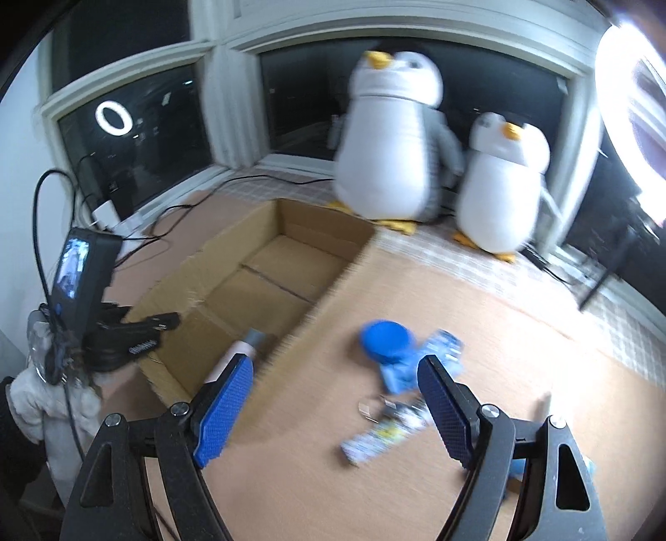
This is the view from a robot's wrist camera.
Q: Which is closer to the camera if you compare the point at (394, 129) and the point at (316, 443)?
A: point at (316, 443)
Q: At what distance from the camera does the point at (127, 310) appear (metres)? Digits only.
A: 0.212
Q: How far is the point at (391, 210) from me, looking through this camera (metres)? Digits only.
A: 0.358
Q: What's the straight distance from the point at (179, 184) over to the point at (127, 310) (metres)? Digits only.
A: 0.440
